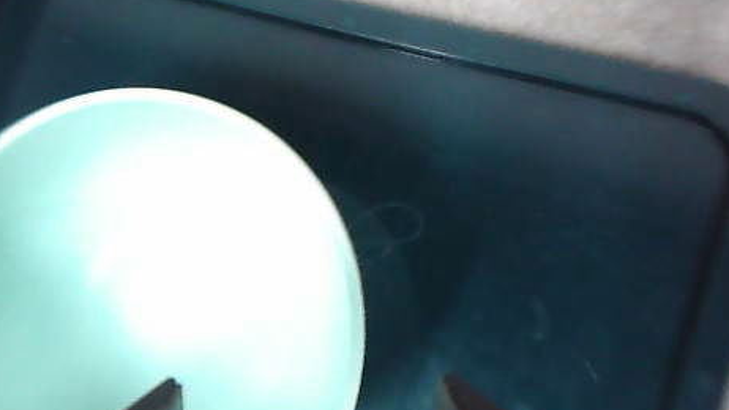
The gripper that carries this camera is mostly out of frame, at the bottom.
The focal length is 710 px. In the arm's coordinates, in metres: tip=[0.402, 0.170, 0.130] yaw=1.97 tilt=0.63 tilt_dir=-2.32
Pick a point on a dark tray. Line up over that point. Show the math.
Dark tray: at (557, 212)
Where the gripper would land: (357, 393)
Gap right in the picture ~ 0.048 m
Gap up in the picture ~ 0.051 m
Picture right, in the arm's axes = (cos(yaw), sin(yaw)) = (cos(1.97), sin(1.97)) = (-0.389, 0.921)
Picture up, in the arm's axes = (-sin(yaw), cos(yaw)) = (-0.921, -0.389)
Move = gap right * picture right + gap up * picture up = 0.048 * (-0.389, 0.921) + 0.051 * (-0.921, -0.389) = (-0.066, 0.024) m
Goal = tip + move = (0.402, 0.170) + (-0.066, 0.024) = (0.336, 0.194) m
Distance to move = sqrt((-0.066)**2 + 0.024**2) = 0.070 m
Already lined up (within 0.02 m)? 0.070 >= 0.02, so no
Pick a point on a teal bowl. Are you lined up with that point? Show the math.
Teal bowl: at (133, 238)
Where the gripper would land: (357, 393)
Gap right in the picture ~ -0.082 m
Gap up in the picture ~ 0.047 m
Picture right, in the arm's axes = (cos(yaw), sin(yaw)) = (cos(1.97), sin(1.97)) = (-0.389, 0.921)
Picture up, in the arm's axes = (-sin(yaw), cos(yaw)) = (-0.921, -0.389)
Move = gap right * picture right + gap up * picture up = -0.082 * (-0.389, 0.921) + 0.047 * (-0.921, -0.389) = (-0.011, -0.094) m
Goal = tip + move = (0.402, 0.170) + (-0.011, -0.094) = (0.391, 0.076) m
Distance to move = sqrt((-0.011)**2 + (-0.094)**2) = 0.095 m
Lined up (within 0.02 m)? 0.095 >= 0.02, so no
